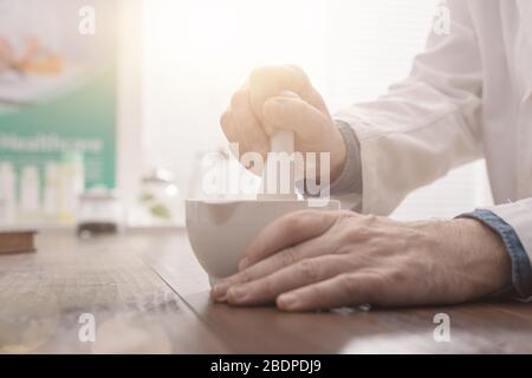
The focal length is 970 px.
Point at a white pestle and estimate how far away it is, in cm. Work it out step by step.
Pixel: (279, 169)
Edges: (277, 200), (284, 130)
Apparent size = sqrt((284 - 277)^2 + (200 - 130)^2) = 70 px
Actual size: about 5.0 cm
Distance = focal length * actual size / apparent size = 970 * 5.0 / 70 = 69.3 cm
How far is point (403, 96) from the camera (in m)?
1.018
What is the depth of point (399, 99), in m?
0.995
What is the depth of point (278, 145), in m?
0.701
